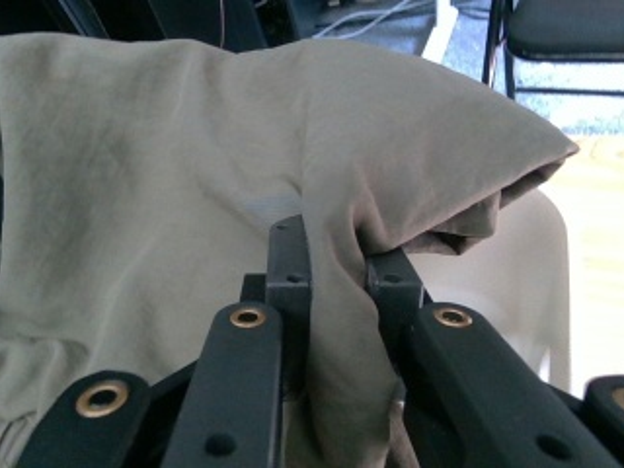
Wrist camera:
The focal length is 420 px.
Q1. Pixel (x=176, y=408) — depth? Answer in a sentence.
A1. The picture puts pixel (x=176, y=408) at a depth of 6.3 cm.

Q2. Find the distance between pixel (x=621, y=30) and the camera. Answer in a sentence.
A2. Along the camera's viewing axis, pixel (x=621, y=30) is 65.0 cm out.

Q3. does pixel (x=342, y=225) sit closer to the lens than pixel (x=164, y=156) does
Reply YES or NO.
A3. YES

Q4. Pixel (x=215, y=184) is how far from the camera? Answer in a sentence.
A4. Looking through the camera, pixel (x=215, y=184) is about 13.3 cm away.

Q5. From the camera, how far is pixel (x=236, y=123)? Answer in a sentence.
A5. Measured from the camera, pixel (x=236, y=123) is 14.3 cm away.

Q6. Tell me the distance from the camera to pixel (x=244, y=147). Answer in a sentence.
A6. Measured from the camera, pixel (x=244, y=147) is 13.5 cm away.

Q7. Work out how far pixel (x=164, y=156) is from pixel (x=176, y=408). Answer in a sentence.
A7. Pixel (x=164, y=156) and pixel (x=176, y=408) sit about 11.0 cm from each other.

